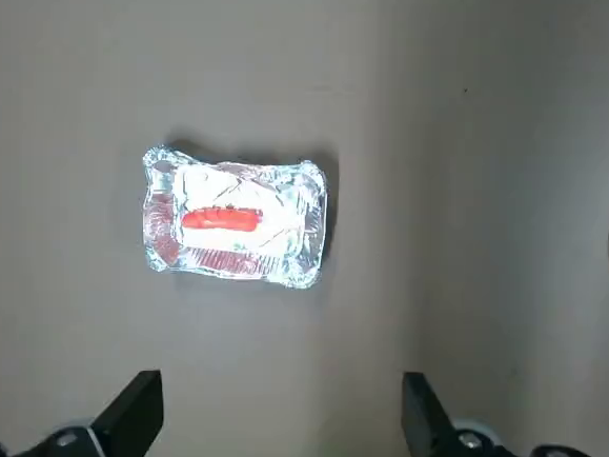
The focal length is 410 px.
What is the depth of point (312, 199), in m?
0.508
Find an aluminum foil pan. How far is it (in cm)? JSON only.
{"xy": [236, 219], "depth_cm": 52.4}
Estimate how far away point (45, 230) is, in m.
0.556
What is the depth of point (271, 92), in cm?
50.2
